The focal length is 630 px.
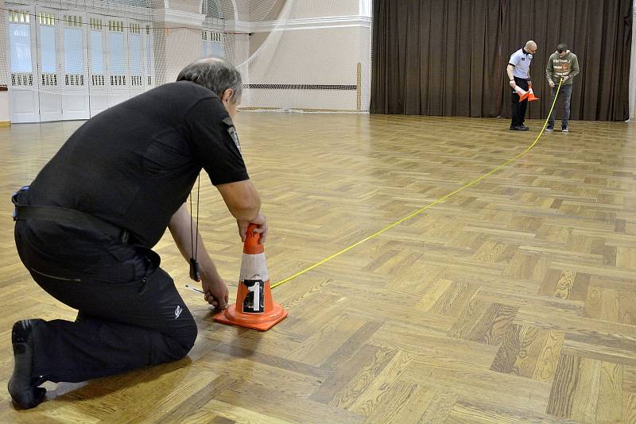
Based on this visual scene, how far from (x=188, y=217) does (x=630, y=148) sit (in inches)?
281

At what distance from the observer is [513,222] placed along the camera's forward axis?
383cm

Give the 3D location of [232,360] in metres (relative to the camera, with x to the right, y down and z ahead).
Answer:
(-0.27, 0.47, 1.97)

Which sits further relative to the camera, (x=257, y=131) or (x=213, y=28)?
(x=213, y=28)

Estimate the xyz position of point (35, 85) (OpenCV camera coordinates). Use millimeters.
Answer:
(-5312, -2383, 11844)

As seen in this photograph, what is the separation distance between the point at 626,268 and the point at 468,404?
5.23 ft

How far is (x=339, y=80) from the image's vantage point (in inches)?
634

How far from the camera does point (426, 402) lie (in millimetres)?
1704

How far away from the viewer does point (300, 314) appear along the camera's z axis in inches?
93.1

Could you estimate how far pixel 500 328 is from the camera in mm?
2219

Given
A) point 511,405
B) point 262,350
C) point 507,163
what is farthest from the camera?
point 507,163

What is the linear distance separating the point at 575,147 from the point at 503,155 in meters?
1.46

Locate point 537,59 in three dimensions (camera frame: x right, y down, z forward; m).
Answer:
(4.86, -3.37, 13.93)

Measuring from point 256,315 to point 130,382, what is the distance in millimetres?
546

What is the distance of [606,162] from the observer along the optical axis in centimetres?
652

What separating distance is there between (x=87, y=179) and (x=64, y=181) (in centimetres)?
7

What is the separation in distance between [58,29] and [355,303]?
11.3m

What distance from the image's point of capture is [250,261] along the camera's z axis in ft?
7.28

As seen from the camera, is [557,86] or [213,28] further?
[213,28]

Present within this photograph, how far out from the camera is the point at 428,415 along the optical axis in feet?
5.36

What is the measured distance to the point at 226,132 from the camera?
1.76 meters

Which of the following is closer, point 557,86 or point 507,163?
point 507,163

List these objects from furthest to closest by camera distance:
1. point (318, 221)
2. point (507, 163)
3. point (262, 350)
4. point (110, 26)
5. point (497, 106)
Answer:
point (497, 106) > point (110, 26) > point (507, 163) > point (318, 221) > point (262, 350)
